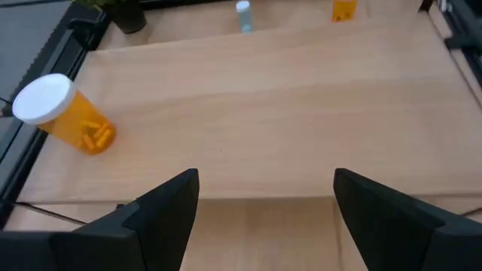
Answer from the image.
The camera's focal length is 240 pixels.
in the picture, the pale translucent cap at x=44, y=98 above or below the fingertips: above
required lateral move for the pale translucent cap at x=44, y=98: left
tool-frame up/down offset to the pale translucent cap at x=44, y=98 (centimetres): up 2
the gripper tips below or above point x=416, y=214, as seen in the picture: above
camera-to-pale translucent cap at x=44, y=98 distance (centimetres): 19
